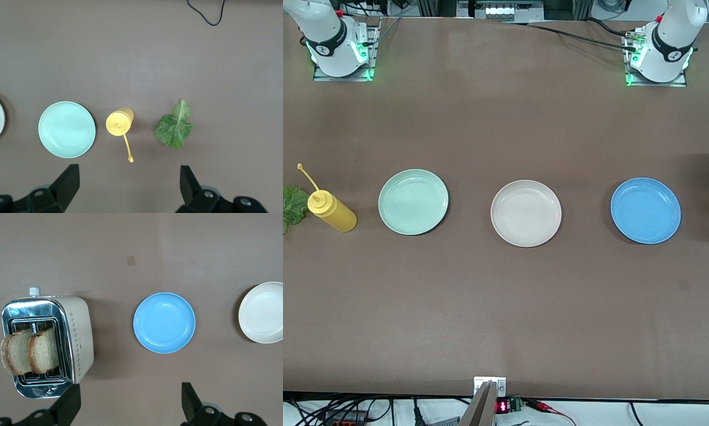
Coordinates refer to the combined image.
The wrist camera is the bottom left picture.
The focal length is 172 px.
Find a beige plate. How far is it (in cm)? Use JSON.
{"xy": [263, 312], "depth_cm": 54.7}
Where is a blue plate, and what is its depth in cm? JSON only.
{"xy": [164, 322], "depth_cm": 56.7}
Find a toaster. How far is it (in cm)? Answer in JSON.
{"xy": [75, 338], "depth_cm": 43.4}
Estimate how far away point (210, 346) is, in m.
0.586
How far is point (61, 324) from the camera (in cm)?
39.4
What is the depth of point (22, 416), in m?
0.632
